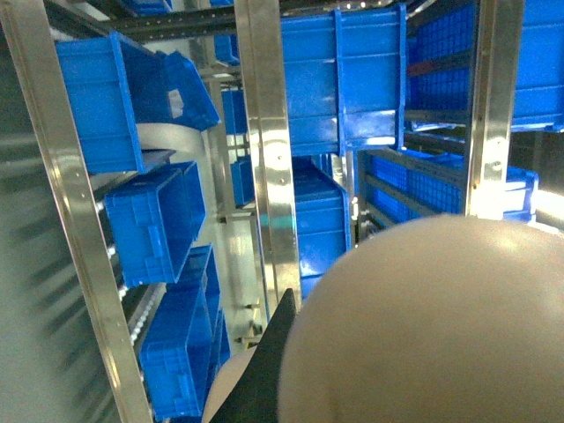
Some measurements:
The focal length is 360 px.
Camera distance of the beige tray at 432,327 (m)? about 0.06 m
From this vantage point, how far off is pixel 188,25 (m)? about 1.58 m
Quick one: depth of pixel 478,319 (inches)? about 2 in
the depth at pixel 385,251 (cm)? about 7 cm
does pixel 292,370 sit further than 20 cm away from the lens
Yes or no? no
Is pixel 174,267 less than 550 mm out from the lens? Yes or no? no
